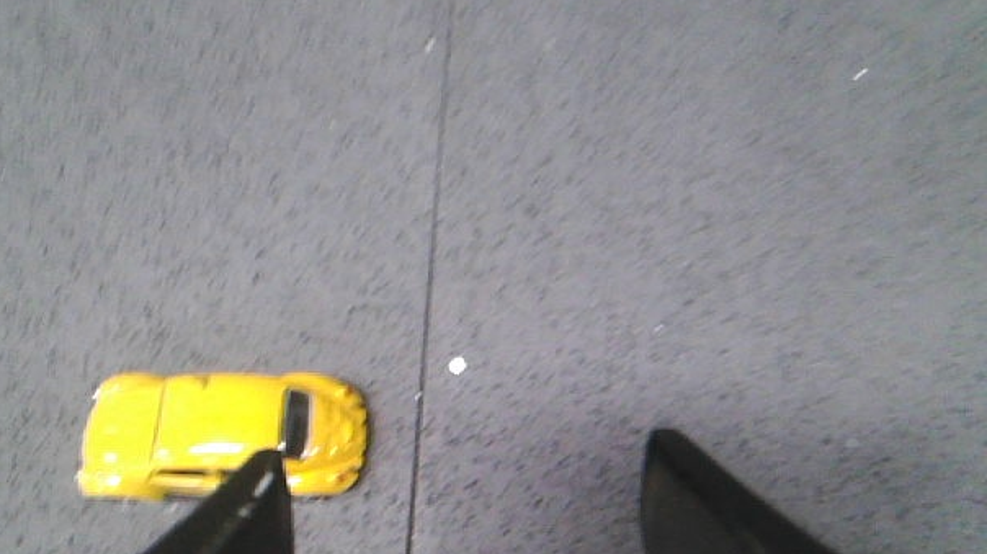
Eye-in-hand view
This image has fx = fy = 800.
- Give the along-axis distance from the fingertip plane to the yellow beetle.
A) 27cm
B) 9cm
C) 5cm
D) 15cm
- D
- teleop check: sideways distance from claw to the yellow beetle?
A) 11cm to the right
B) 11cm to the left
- B
